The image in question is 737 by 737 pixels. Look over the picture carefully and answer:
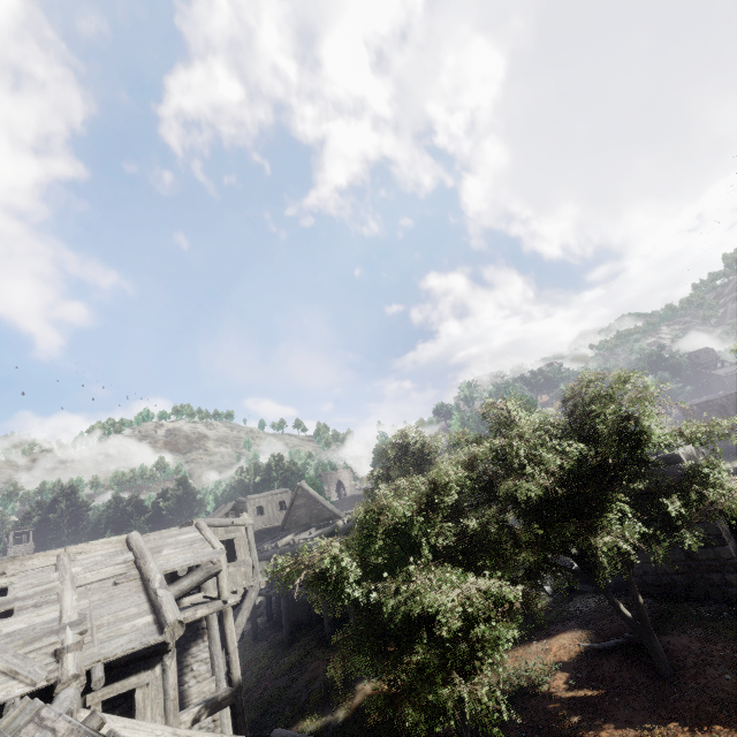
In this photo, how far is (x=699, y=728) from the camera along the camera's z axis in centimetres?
825

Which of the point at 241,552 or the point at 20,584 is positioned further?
the point at 241,552

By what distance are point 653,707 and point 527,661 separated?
13.7 ft

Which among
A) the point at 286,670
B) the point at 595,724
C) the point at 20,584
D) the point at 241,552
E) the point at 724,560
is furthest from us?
the point at 286,670

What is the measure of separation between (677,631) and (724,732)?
164 inches

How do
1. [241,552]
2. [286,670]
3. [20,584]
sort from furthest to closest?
[286,670] > [241,552] > [20,584]

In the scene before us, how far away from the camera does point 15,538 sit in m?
64.6

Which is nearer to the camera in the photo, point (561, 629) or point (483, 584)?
point (483, 584)

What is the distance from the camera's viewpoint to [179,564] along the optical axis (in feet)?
42.5

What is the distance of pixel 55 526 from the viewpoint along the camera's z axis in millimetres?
69375

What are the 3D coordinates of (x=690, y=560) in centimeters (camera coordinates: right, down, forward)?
(1189, 709, 1362)

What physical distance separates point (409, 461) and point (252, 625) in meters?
17.7

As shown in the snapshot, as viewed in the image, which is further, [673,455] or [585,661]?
[673,455]

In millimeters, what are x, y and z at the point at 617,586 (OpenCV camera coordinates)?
(10291, 9008, 15211)

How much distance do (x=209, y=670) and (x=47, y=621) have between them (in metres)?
6.82

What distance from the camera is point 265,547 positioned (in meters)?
25.7

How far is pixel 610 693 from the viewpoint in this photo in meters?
10.2

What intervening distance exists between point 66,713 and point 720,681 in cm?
1391

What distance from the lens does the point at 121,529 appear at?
76.3m

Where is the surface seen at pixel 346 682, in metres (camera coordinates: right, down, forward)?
(-0.95, 13.29, 15.61)

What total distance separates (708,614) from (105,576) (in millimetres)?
19790

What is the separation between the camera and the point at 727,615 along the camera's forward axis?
450 inches

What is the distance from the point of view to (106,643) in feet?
30.7
